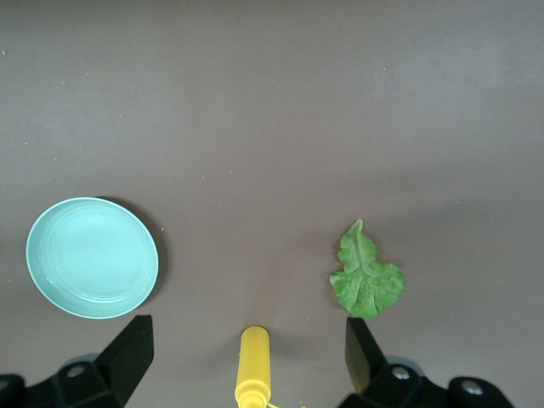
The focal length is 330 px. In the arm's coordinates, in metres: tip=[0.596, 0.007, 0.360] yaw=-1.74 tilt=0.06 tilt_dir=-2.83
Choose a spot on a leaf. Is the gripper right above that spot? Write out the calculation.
Leaf: pixel (367, 286)
Where the gripper would land: (258, 204)
Offset right in the picture ≈ 0.179 m
Offset up in the picture ≈ -0.142 m
Picture right, in the arm's axes = (cos(yaw), sin(yaw)) = (cos(-1.74), sin(-1.74)) = (-0.168, -0.986)
Picture up, in the arm's axes = (-sin(yaw), cos(yaw)) = (0.986, -0.168)
Move = offset right · picture right + offset up · picture up = 0.179 · (-0.168, -0.986) + (-0.142) · (0.986, -0.168) = (-0.170, -0.153) m
Target = tip + move = (0.596, 0.007) + (-0.170, -0.153) = (0.426, -0.146) m
Distance to move = √((-0.170)² + (-0.153)²) = 0.229 m
Lined up (within 0.02 m)? 0.229 ≥ 0.02, so no
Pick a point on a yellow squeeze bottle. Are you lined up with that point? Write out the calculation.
Yellow squeeze bottle: pixel (252, 393)
Where the gripper would land: (258, 204)
Offset right in the picture ≈ -0.012 m
Offset up in the picture ≈ -0.223 m
Picture right, in the arm's axes = (cos(yaw), sin(yaw)) = (cos(-1.74), sin(-1.74)) = (-0.168, -0.986)
Picture up, in the arm's axes = (-sin(yaw), cos(yaw)) = (0.986, -0.168)
Move = offset right · picture right + offset up · picture up = -0.012 · (-0.168, -0.986) + (-0.223) · (0.986, -0.168) = (-0.218, 0.049) m
Target = tip + move = (0.596, 0.007) + (-0.218, 0.049) = (0.378, 0.056) m
Distance to move = √((-0.218)² + 0.049²) = 0.223 m
Lined up (within 0.02 m)? 0.223 ≥ 0.02, so no
